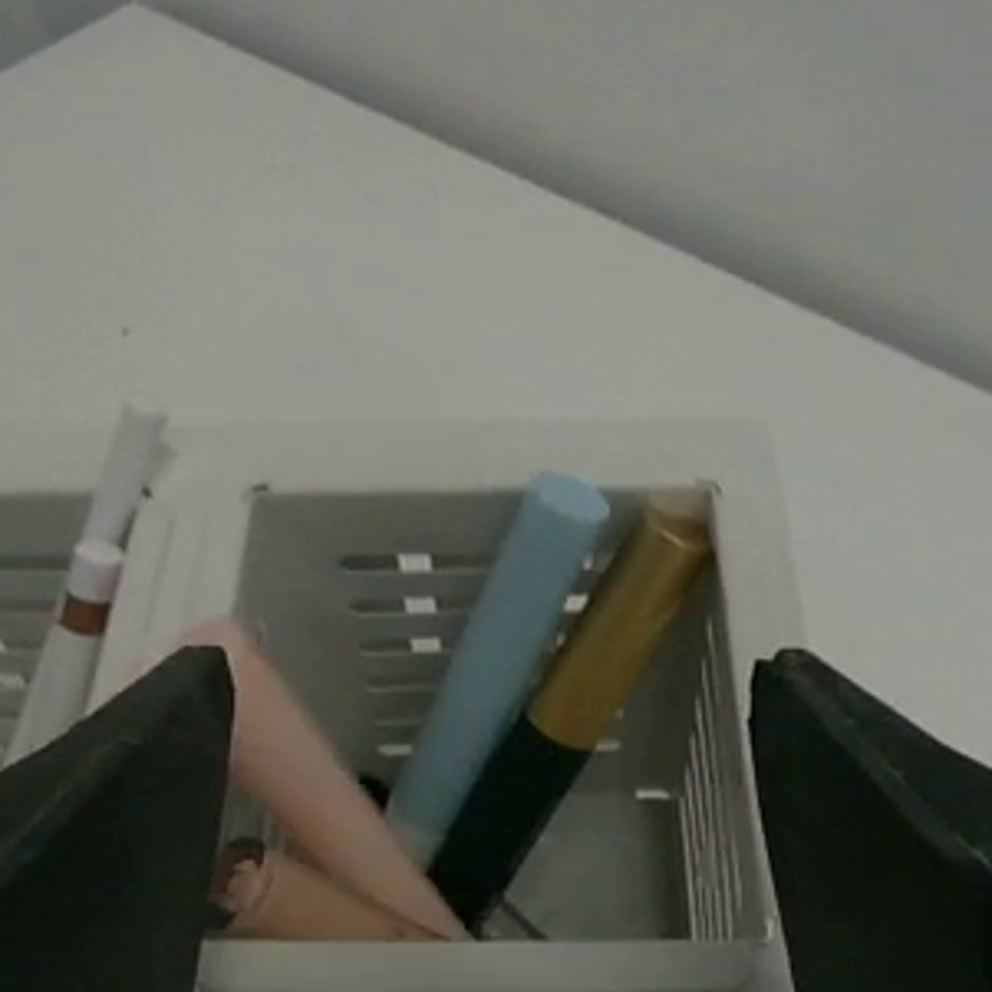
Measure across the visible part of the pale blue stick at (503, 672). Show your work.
Actual size ≈ 1.3 cm
Opposite edges: (457, 651), (529, 684)
Size in the image = √((529 − 457)² + (684 − 651)²) = 79 px
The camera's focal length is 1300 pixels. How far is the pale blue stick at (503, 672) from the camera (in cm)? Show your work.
Distance from the camera = focal length × actual size / size in the image = 1300 × 1.3 / 79 = 21.4 cm
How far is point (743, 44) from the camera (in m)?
0.40
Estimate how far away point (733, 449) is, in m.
0.22
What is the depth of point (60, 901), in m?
0.09
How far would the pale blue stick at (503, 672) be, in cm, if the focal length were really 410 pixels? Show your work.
Distance from the camera = focal length × actual size / size in the image = 410 × 1.3 / 79 = 6.7 cm
